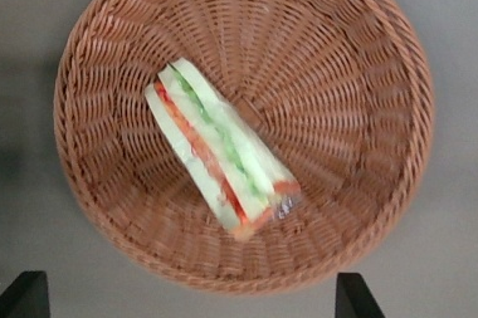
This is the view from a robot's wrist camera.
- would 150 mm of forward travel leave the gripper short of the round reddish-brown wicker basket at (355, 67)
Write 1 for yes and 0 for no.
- 1
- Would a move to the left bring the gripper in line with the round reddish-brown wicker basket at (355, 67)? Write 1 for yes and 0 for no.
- 0
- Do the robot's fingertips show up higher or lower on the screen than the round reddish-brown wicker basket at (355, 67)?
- Lower
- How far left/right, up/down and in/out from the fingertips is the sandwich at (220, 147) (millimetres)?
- Right 5 mm, up 5 mm, forward 183 mm
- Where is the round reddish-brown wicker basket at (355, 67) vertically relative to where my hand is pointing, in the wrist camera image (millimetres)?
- Up 58 mm
